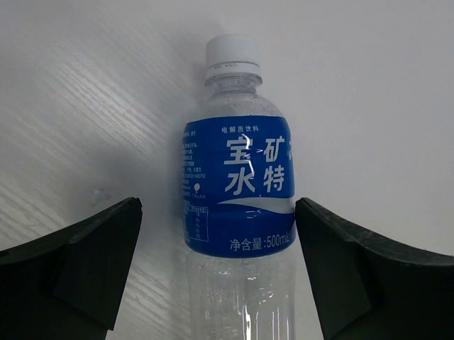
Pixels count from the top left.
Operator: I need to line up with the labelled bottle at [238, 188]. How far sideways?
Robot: About 0.4 inches to the right, I think.
